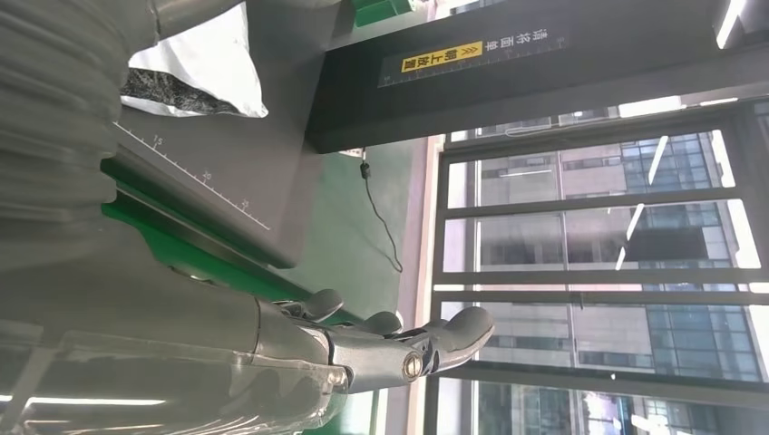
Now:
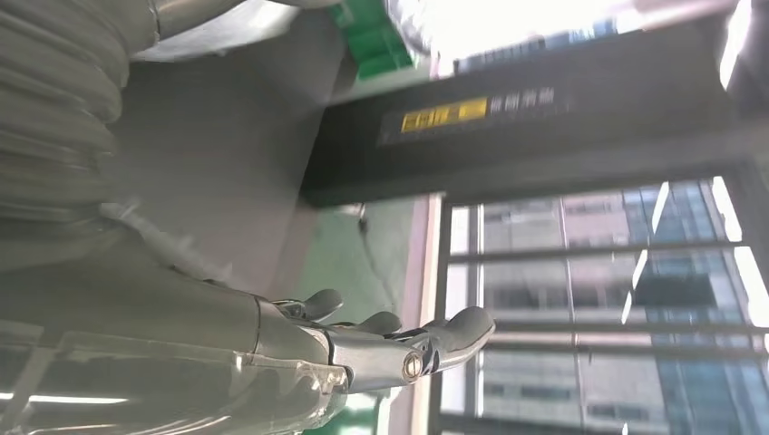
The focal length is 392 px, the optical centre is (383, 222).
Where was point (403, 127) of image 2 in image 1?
[402, 68]
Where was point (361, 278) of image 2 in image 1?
[363, 223]
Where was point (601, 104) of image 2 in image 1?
[594, 39]
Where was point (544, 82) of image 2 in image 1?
[540, 20]
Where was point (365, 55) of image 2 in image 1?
[362, 1]
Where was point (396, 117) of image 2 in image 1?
[396, 59]
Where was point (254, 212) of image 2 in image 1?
[262, 152]
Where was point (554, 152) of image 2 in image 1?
[547, 88]
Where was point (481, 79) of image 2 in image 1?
[479, 18]
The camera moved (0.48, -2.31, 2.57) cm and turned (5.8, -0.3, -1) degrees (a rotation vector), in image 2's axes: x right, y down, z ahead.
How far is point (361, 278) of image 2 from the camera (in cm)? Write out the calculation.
In image 1: (363, 223)
Lens distortion: small
Corrected for the turn = (363, 223) rotated by (-5.8, 0.3, 1) degrees = (365, 262)
Shift in y = 262 − 278 = -16 px
Pixels from centre = 262 − 222 = 40 px
Depth = (focal length × move down − pixels from centre × move ahead) ÷ shift = (392 × (-2.31) − 40 × 2.57) ÷ (-16) = (-905.52 − 102.8) ÷ (-16) = -1008.32 ÷ (-16) = 63.0 cm
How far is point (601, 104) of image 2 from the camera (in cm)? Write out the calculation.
In image 1: (594, 39)
Lens distortion: small
Corrected for the turn = (594, 39) rotated by (-5.8, 0.3, 1) degrees = (591, 88)
Shift in y = 88 − 104 = -16 px
Pixels from centre = 88 − 222 = -134 px
Depth = (focal length × move down − pixels from centre × move ahead) ÷ shift = (392 × (-2.31) − (-134) × 2.57) ÷ (-16) = (-905.52 − (-344.38)) ÷ (-16) = -561.14 ÷ (-16) = 35.1 cm
